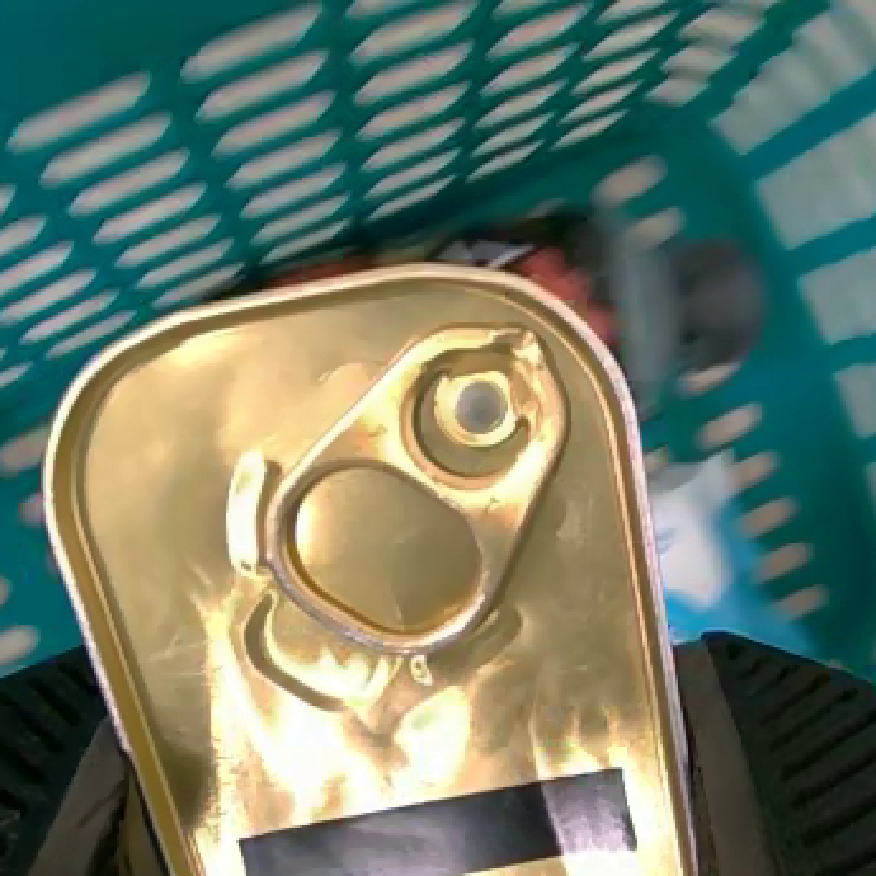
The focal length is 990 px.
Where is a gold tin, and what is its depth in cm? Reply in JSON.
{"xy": [349, 509], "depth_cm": 9.9}
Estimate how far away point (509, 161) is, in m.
0.307
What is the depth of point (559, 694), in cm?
10.3
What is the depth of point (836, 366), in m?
0.332
